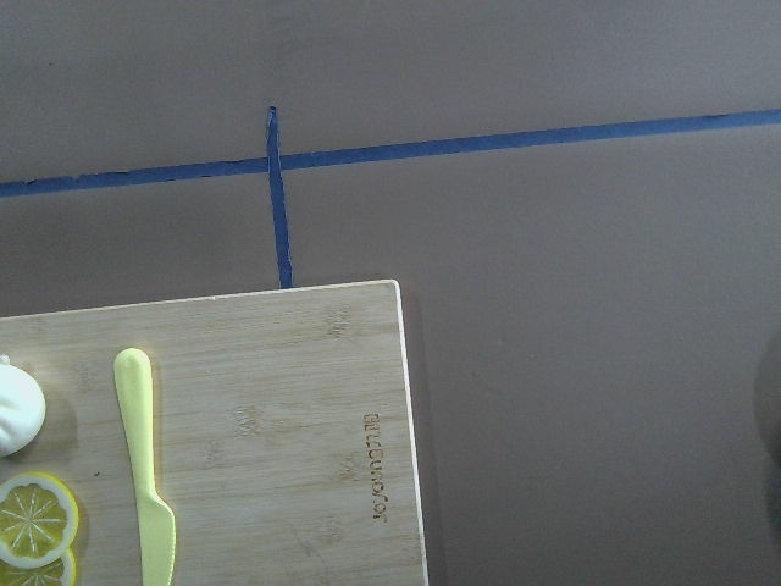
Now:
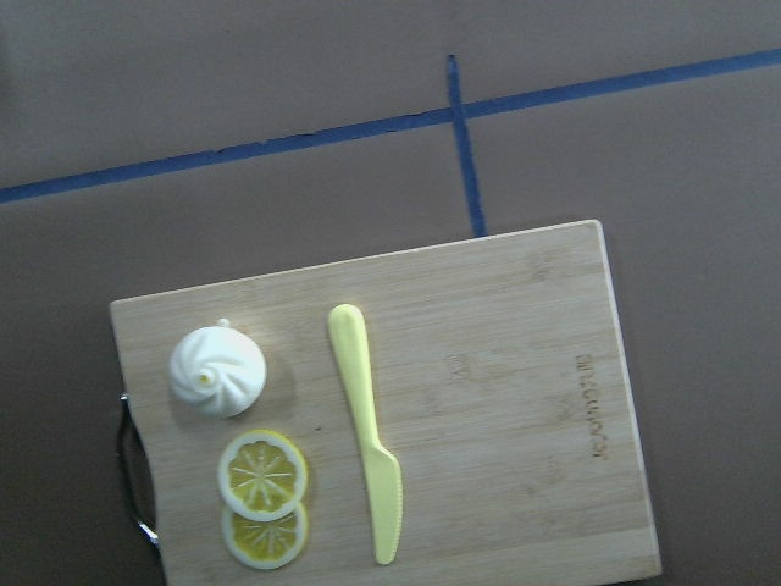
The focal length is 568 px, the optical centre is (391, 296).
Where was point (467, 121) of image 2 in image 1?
[284, 172]
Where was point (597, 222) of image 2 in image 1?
[395, 282]
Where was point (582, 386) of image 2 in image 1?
[368, 445]
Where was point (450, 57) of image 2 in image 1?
[271, 109]
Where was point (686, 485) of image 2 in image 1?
[469, 552]
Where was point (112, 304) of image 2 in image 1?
out of view
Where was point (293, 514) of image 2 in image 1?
[60, 562]
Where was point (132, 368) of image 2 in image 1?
out of view
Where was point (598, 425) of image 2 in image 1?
[380, 486]
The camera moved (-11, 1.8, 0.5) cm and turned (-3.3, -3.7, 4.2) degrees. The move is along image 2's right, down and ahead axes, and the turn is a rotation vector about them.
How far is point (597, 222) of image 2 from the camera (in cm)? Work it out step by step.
In image 1: (395, 282)
Lens distortion: small
Without the rotation = (395, 282) rotated by (3.3, 3.7, -4.2) degrees = (430, 248)
Disparity in x = 430 - 597 = -167 px
Pixels from centre = 430 - 391 = 39 px
Depth = (focal length · move right - pixels from centre · move ahead) / disparity = (568 · (-11) - 39 · 0.5) / (-167) = (-6248 - 19.5) / (-167) = -6267.5 / (-167) = 37.5 cm
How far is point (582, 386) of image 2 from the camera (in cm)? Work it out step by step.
In image 1: (368, 445)
Lens distortion: small
Without the rotation = (368, 445) rotated by (3.3, 3.7, -4.2) degrees = (414, 410)
Disparity in x = 414 - 582 = -168 px
Pixels from centre = 414 - 391 = 23 px
Depth = (focal length · move right - pixels from centre · move ahead) / disparity = (568 · (-11) - 23 · 0.5) / (-168) = (-6248 - 11.5) / (-168) = -6259.5 / (-168) = 37.3 cm
